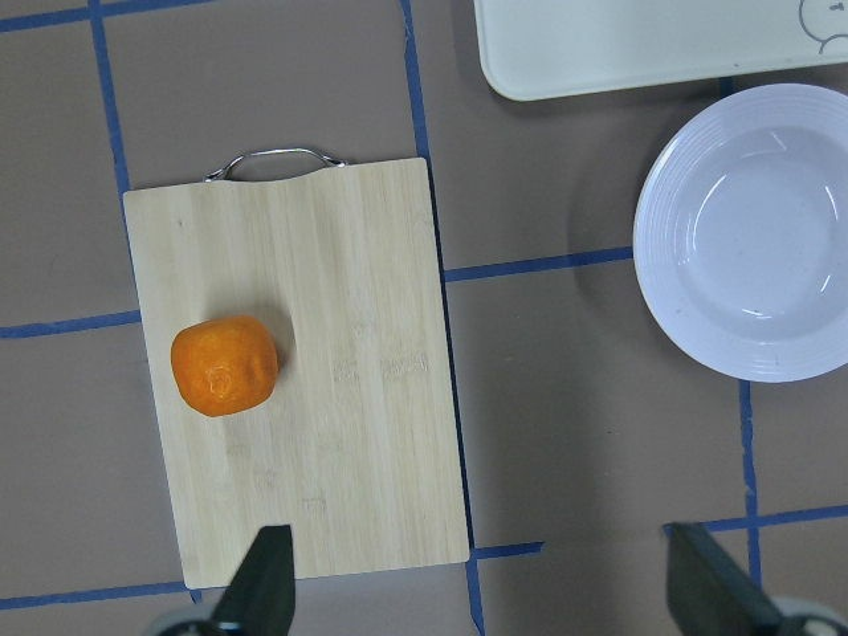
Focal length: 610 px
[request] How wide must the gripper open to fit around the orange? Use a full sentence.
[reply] To grasp the orange, the gripper must open about 7.3 centimetres.
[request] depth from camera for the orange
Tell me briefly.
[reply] The orange is at a depth of 43.2 centimetres.
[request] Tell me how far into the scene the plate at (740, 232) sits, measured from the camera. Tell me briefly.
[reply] The scene depth at the plate at (740, 232) is 48.5 centimetres.
